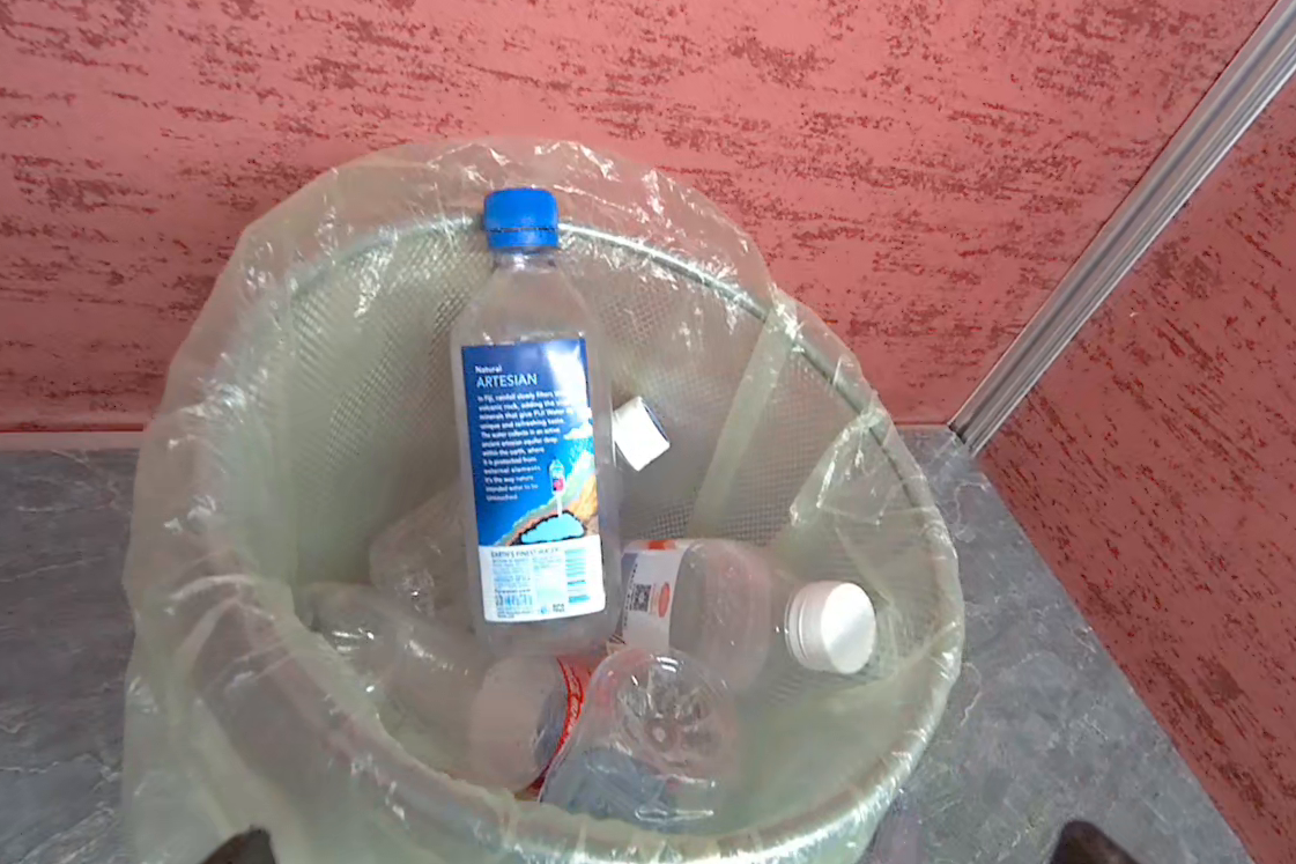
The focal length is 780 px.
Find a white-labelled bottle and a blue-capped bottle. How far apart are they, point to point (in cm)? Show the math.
White-labelled bottle: pixel (719, 602), depth: about 33.0 cm
Blue-capped bottle: pixel (534, 428), depth: about 30.6 cm
Offset in the image plane: about 10.1 cm
Depth offset = 33.0 - 30.6 = 2.4 cm
Distance = sqrt(offset in the image plane^2 + depth offset^2) = sqrt(10.1^2 + 2.4^2) = 10.4 cm
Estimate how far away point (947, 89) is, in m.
0.577
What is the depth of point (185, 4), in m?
0.383
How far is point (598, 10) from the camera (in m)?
0.449
